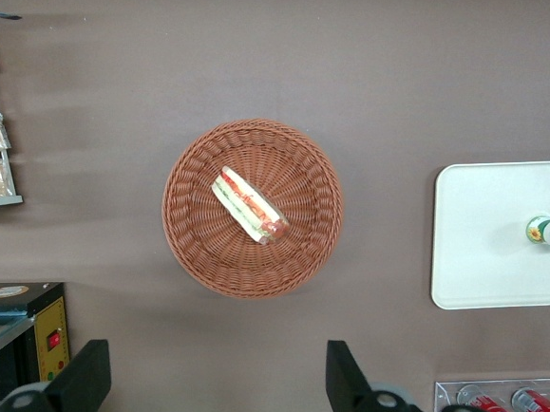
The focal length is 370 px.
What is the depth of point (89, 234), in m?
0.625
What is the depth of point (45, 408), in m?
0.095
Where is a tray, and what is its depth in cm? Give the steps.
Position in the image: (487, 265)
Edges: (490, 163), (490, 307)
Size in pixels = 307 - 163 = 144 px
Physical size ≈ 25.4 cm
Distance = focal length × physical size / size in pixels = 370 × 25.4 / 144 = 65.3 cm
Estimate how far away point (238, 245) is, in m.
0.620
